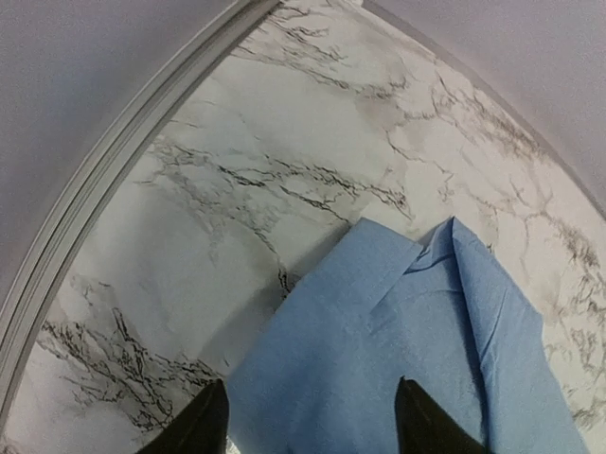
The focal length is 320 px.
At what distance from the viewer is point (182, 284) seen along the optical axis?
17.4 cm

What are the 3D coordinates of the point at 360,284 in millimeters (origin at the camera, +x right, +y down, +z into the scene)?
(28, 28, 174)

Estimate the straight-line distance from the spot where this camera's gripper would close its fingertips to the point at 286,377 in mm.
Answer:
64

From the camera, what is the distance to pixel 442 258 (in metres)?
0.200

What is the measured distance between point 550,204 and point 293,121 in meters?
0.260

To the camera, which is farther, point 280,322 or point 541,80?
point 541,80

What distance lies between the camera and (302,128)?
0.207 metres

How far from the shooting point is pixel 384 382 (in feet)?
0.543

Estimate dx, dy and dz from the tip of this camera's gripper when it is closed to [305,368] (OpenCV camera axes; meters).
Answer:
(-0.003, 0.017, 0.063)

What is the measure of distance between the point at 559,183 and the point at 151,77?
1.282 feet

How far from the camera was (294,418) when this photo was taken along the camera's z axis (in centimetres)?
14.8

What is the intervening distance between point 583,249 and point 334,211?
29.2cm

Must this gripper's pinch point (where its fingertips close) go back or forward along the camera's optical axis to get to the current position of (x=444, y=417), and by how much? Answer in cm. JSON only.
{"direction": "back", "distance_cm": 2.7}

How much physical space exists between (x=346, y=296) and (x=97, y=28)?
222 millimetres

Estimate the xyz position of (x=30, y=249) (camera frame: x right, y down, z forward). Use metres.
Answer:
(-0.177, 0.010, 0.150)

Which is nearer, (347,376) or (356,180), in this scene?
(347,376)

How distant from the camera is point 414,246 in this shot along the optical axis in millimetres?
190

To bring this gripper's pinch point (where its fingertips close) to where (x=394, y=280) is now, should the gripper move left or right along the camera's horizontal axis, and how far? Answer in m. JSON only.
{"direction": "right", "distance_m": 0.048}

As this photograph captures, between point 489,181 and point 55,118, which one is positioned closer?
point 55,118

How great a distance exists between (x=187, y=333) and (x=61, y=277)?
0.295 ft

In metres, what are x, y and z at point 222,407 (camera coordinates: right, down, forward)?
(-0.029, 0.059, 0.095)

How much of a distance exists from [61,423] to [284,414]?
15.0cm

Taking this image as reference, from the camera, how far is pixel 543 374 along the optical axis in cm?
18.7

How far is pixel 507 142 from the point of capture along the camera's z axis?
253mm

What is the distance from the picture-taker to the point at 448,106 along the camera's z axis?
242mm
